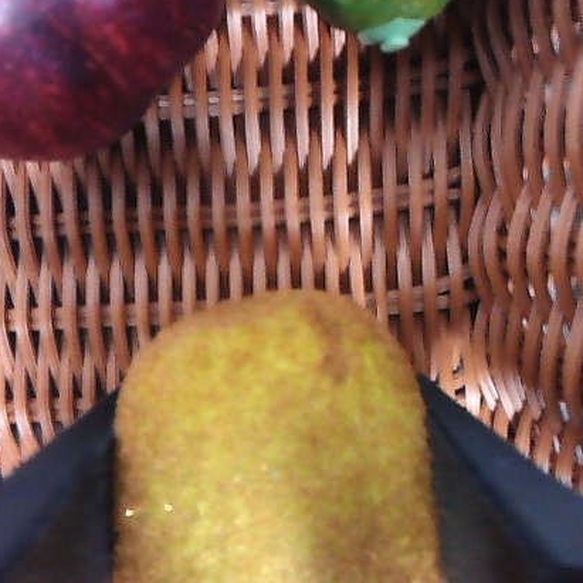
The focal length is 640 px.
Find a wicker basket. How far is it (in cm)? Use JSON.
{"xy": [502, 182], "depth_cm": 12.4}
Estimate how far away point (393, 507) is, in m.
0.089
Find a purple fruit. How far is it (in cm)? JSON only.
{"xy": [17, 29], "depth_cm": 8.5}
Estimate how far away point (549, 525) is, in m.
0.075
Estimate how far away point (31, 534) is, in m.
0.077
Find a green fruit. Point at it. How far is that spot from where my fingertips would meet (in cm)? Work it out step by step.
Where the fingertips would meet: at (281, 398), depth ≈ 12.3 cm
Green fruit: at (273, 448), depth ≈ 8.5 cm
Forward = object depth − fingertip depth = 8.5 − 12.3 = -3.8 cm
Right of the fingertips ≈ -0.1 cm
Down from the fingertips ≈ -0.2 cm
Straight-line distance = √(forward² + right² + down²) = √((-3.8)² + (-0.1)² + (-0.2)²) = 3.8 cm
